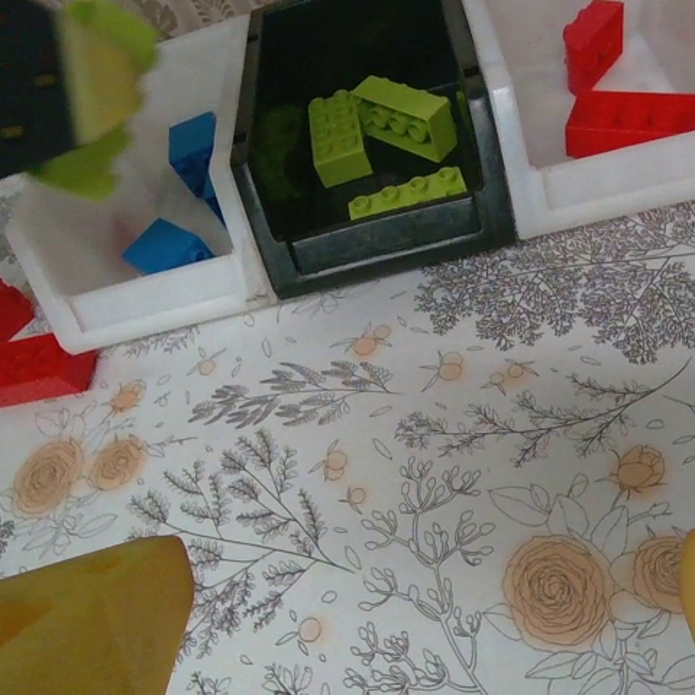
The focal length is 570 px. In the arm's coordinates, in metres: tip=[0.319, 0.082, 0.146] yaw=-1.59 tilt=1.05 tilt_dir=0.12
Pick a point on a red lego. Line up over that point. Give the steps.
Red lego: at (605, 122)
Spot straight below the gripper: (527, 648)
Error right in the image ≈ 0.071 m
Error up in the image ≈ 0.235 m
Image right, in the arm's axes = (cos(yaw), sin(yaw)) = (cos(-1.59), sin(-1.59)) = (-0.019, -1.000)
Image up, in the arm's axes = (-sin(yaw), cos(yaw)) = (1.000, -0.019)
Move = error right × image right + error up × image up = 0.071 × (-0.019, -1.000) + 0.235 × (1.000, -0.019) = (0.234, -0.075) m
Target = tip + move = (0.319, 0.082) + (0.234, -0.075) = (0.553, 0.007) m
Length of the move = √(0.234² + (-0.075)²) = 0.246 m
Lined up before moving (within 0.02 m)? 0.246 ≥ 0.02, so no
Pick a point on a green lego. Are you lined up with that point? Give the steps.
Green lego: at (413, 119)
Spot straight below the gripper: (527, 648)
Error right in the image ≈ -0.030 m
Error up in the image ≈ 0.269 m
Image right, in the arm's axes = (cos(yaw), sin(yaw)) = (cos(-1.59), sin(-1.59)) = (-0.019, -1.000)
Image up, in the arm's axes = (-sin(yaw), cos(yaw)) = (1.000, -0.019)
Move = error right × image right + error up × image up = -0.030 × (-0.019, -1.000) + 0.269 × (1.000, -0.019) = (0.270, 0.025) m
Target = tip + move = (0.319, 0.082) + (0.270, 0.025) = (0.589, 0.107) m
Length of the move = √(0.270² + 0.025²) = 0.271 m
Lined up (within 0.02 m)? 0.271 ≥ 0.02, so no
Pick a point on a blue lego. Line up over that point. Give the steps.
Blue lego: at (190, 136)
Spot straight below the gripper: (527, 648)
Error right in the image ≈ -0.177 m
Error up in the image ≈ 0.295 m
Image right, in the arm's axes = (cos(yaw), sin(yaw)) = (cos(-1.59), sin(-1.59)) = (-0.019, -1.000)
Image up, in the arm's axes = (-sin(yaw), cos(yaw)) = (1.000, -0.019)
Move = error right × image right + error up × image up = -0.177 × (-0.019, -1.000) + 0.295 × (1.000, -0.019) = (0.298, 0.171) m
Target = tip + move = (0.319, 0.082) + (0.298, 0.171) = (0.617, 0.253) m
Length of the move = √(0.298² + 0.171²) = 0.344 m
Lined up before moving (within 0.02 m)? 0.344 ≥ 0.02, so no
